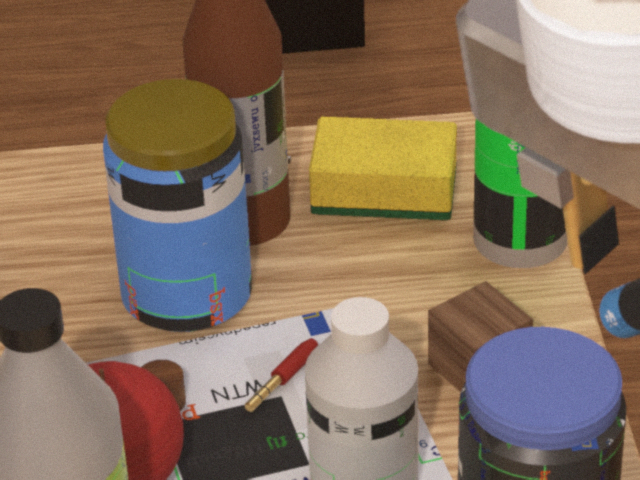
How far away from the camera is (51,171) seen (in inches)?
54.43

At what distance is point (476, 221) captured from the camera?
1293 mm

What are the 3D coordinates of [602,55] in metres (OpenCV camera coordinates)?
(0.080, -0.052, 0.585)

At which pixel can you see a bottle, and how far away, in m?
(362, 399), 1.072 m

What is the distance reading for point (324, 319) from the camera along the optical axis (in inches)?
49.47

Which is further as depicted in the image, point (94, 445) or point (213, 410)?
point (213, 410)

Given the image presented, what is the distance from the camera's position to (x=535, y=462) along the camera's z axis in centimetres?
98.1

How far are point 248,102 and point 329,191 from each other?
0.105 meters

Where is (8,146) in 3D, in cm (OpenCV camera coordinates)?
(-41.9, -12.6, 277.9)

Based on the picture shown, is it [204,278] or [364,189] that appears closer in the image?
[204,278]

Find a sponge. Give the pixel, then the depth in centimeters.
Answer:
(383, 168), 131.1 centimeters

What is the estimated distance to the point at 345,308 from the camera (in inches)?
42.41

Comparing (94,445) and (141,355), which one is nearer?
(94,445)

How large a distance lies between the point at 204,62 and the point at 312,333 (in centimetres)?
17.5

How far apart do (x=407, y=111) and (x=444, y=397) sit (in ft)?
5.360

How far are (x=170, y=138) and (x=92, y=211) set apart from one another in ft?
0.620

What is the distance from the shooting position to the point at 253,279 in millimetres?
1289

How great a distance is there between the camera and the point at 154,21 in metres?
3.006

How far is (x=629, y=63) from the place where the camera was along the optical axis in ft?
1.916
